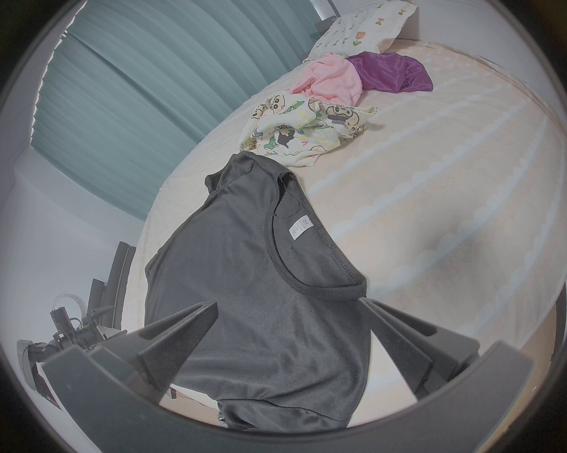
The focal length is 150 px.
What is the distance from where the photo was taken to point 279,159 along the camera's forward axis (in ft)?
0.880

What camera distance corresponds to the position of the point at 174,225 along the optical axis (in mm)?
486

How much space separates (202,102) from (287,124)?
1.493m

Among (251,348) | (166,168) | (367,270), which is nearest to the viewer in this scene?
(367,270)

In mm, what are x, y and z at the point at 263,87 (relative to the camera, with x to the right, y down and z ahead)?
(-177, -1263, 1079)

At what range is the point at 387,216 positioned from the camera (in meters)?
0.146

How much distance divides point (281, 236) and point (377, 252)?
0.400 feet

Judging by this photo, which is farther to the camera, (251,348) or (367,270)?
(251,348)

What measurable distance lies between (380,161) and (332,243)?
0.130m

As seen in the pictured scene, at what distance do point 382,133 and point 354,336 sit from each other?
27.5 centimetres

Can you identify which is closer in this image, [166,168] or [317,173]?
[317,173]

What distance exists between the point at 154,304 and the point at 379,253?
55.9 centimetres

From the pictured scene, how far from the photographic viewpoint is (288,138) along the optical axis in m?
0.257

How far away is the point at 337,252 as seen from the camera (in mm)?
161

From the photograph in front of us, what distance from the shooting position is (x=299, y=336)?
14.0 cm

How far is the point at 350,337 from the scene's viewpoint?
4.56 inches

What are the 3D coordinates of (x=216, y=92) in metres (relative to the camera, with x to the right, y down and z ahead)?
(-0.591, -1.200, 1.023)

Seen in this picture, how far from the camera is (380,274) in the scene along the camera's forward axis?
0.421 feet

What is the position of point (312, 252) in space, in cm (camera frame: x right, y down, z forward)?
(3.5, 2.9, 17.7)

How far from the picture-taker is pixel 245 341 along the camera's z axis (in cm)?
16.6

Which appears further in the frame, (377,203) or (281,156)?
(281,156)

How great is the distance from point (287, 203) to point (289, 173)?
4.7 cm

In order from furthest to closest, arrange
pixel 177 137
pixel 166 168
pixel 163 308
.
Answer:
pixel 166 168 > pixel 177 137 > pixel 163 308
